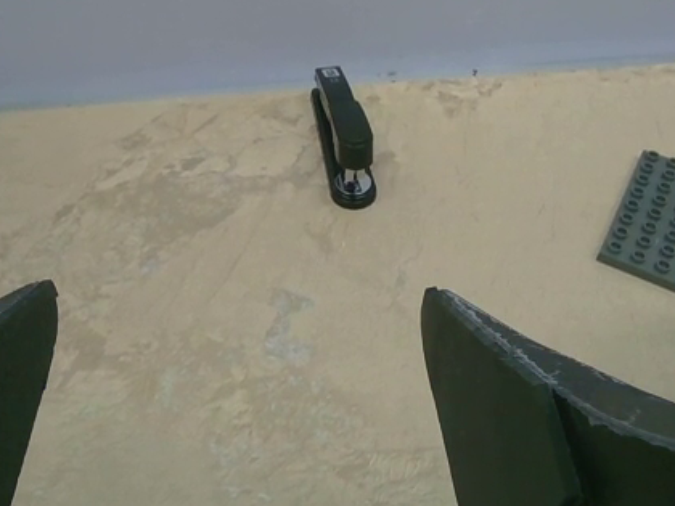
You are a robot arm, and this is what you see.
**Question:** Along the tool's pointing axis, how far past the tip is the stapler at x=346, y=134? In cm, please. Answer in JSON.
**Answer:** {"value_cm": 27.2}

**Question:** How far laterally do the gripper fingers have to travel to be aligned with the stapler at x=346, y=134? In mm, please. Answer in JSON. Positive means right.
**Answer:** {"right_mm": 66}

